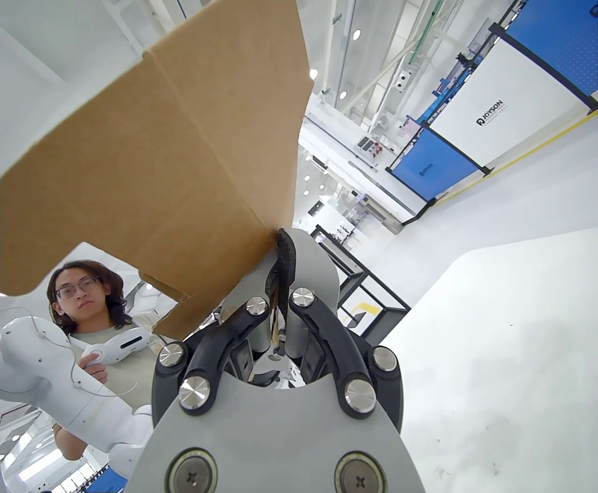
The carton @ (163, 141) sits 6.1 cm from the camera.
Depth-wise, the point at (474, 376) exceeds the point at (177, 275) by 20.0 cm.
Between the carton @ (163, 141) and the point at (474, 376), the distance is 42.6 cm.
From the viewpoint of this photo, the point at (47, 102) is 226.4 cm away.
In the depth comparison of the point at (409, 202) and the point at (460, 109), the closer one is the point at (460, 109).
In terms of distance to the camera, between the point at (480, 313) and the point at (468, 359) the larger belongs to the point at (480, 313).
